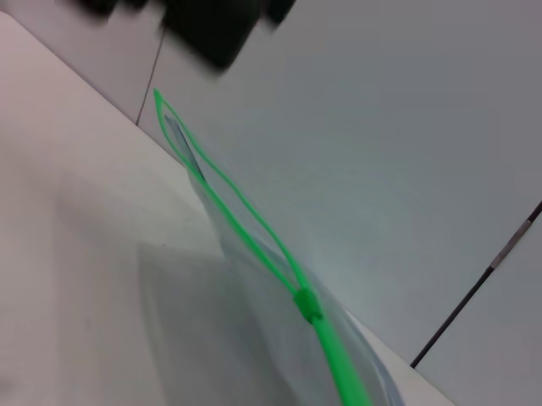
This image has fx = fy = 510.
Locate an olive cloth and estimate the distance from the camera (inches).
I can't spot any olive cloth.

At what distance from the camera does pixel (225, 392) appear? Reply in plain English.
Pixel (225, 392) appears at a camera distance of 14 inches.

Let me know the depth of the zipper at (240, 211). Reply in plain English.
Judging by eye, the zipper at (240, 211) is 22 inches from the camera.

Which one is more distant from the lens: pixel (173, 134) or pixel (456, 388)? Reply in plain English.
Given pixel (173, 134) and pixel (456, 388), the farther one from the lens is pixel (173, 134).

